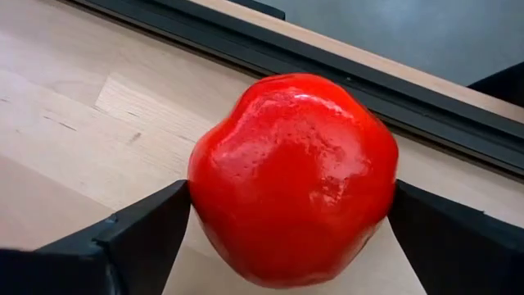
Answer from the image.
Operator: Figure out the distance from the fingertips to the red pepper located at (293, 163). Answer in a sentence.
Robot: Measured at the fingertips, my distance to the red pepper located at (293, 163) is 2.8 cm.
